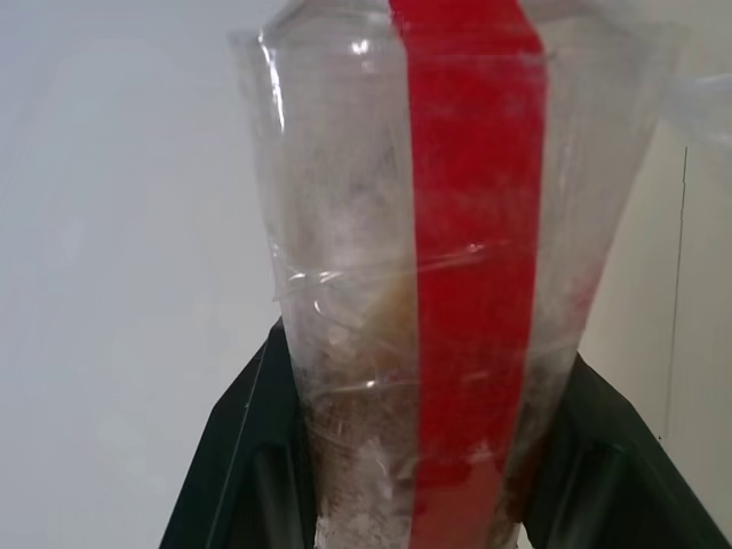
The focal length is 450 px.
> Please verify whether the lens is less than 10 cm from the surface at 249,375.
Yes
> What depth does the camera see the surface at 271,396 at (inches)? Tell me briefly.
From the lens, the surface at 271,396 is about 2.6 in away.
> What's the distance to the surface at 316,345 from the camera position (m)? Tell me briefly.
The surface at 316,345 has a depth from the camera of 0.065 m.
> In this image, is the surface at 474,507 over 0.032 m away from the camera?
Yes
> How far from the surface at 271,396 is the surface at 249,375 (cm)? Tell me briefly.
Measured point to point, the surface at 249,375 and the surface at 271,396 are 0.6 cm apart.
